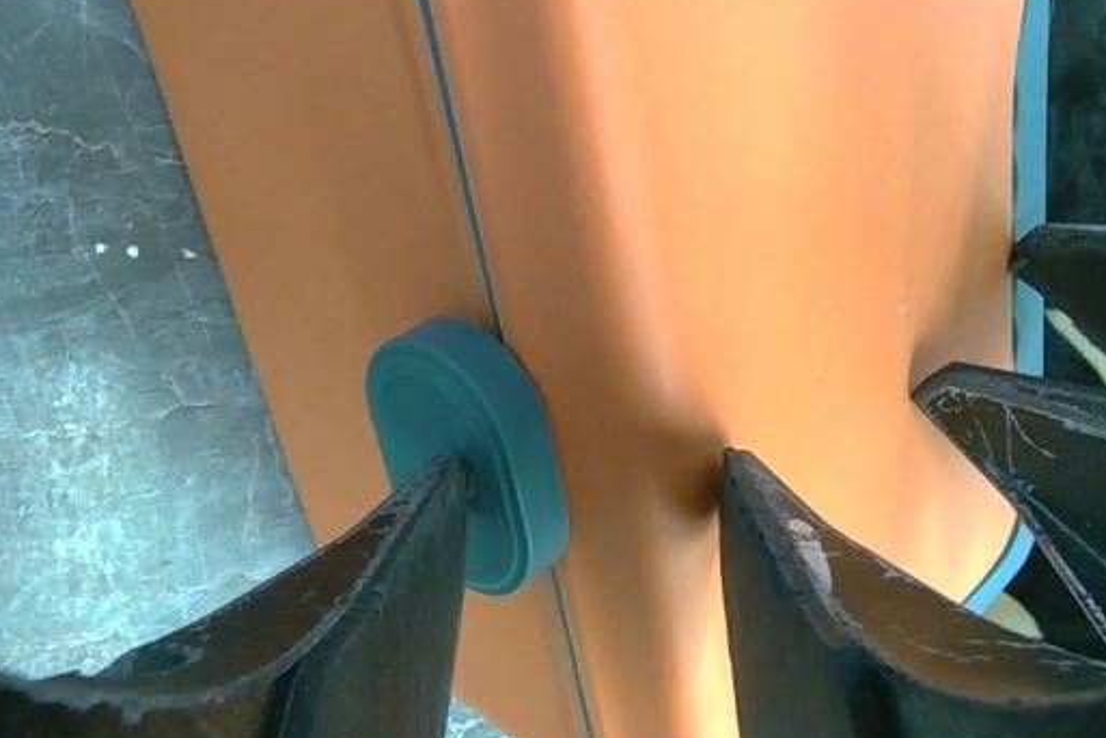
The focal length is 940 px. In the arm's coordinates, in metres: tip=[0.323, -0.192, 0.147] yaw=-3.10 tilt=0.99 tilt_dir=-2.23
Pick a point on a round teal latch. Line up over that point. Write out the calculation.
Round teal latch: pixel (449, 389)
Going straight down, the gripper lands at: (589, 471)
Gap right in the image ≈ -0.016 m
Gap up in the image ≈ 0.014 m
Image right, in the arm's axes = (cos(yaw), sin(yaw)) = (cos(-3.10), sin(-3.10)) = (-0.999, -0.042)
Image up, in the arm's axes = (-sin(yaw), cos(yaw)) = (0.042, -0.999)
Move = gap right × image right + gap up × image up = -0.016 × (-0.999, -0.042) + 0.014 × (0.042, -0.999) = (0.017, -0.013) m
New position = tip + move = (0.323, -0.192) + (0.017, -0.013) = (0.340, -0.205) m
Length of the move = √(0.017² + (-0.013)²) = 0.021 m
Lined up before moving (within 0.02 m)? 0.021 ≥ 0.02, so no
